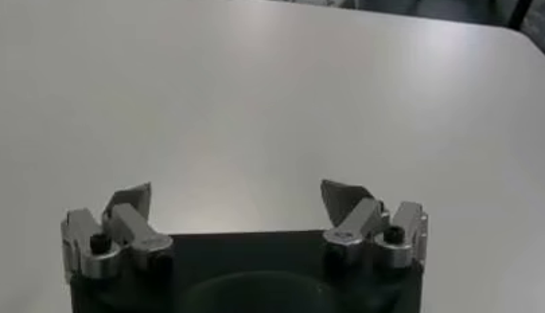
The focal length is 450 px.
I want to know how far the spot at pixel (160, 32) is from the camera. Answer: 45.8 cm
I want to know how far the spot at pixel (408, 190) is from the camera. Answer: 32.1 cm
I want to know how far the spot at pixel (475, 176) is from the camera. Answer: 34.1 cm
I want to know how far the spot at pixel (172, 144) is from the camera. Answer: 32.9 cm
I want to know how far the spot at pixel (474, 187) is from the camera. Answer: 33.2 cm
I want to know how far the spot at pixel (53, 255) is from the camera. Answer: 24.7 cm
